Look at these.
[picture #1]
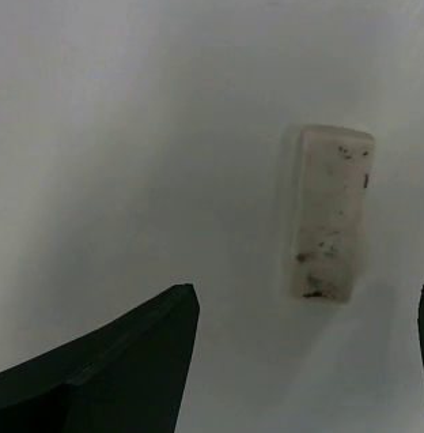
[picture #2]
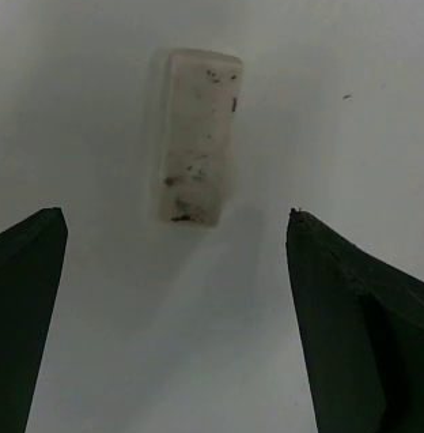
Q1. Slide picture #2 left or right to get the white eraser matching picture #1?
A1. Right.

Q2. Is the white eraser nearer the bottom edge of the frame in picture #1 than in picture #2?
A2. Yes.

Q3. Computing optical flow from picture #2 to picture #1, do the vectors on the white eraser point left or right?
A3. Right.

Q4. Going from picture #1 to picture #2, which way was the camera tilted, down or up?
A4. Down.

